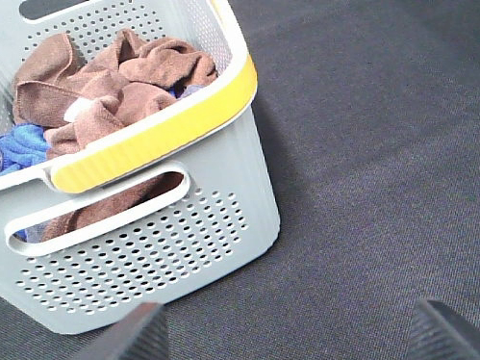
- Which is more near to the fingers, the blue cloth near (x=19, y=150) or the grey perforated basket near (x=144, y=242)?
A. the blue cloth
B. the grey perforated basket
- B. the grey perforated basket
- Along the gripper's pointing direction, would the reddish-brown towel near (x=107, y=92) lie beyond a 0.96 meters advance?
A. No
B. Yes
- A. No
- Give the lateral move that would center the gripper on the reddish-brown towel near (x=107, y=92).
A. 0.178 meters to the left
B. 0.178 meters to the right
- A. 0.178 meters to the left
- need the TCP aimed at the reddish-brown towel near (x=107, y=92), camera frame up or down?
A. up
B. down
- A. up
